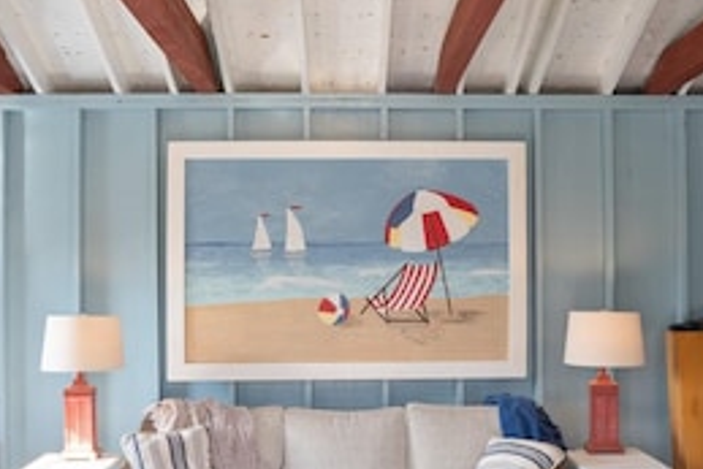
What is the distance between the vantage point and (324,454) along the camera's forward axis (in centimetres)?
453

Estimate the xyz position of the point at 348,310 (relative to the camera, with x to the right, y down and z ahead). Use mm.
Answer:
(-10, 423, 4959)

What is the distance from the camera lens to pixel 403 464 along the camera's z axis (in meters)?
4.56

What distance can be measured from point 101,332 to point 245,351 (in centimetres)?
81

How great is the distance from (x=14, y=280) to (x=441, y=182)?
7.98 feet

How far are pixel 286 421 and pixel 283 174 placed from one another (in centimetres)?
135

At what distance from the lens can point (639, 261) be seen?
5.10m

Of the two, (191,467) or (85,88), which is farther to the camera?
(85,88)

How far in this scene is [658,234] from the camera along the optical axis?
16.8ft

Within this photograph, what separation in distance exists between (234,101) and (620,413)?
2784mm

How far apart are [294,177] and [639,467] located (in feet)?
7.70

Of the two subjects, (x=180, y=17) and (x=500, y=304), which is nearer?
(x=180, y=17)

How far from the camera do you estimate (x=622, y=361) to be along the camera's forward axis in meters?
4.51

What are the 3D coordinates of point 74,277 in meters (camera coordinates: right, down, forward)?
(-1.53, 0.25, 5.04)

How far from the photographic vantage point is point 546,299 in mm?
5038

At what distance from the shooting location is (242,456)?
4.40 meters

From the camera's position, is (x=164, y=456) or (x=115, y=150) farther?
(x=115, y=150)

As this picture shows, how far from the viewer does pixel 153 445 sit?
4152mm

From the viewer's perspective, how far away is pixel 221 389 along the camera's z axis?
16.5ft

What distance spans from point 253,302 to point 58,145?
4.61ft

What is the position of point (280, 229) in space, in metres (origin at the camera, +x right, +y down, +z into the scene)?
(-0.38, -0.03, 4.99)
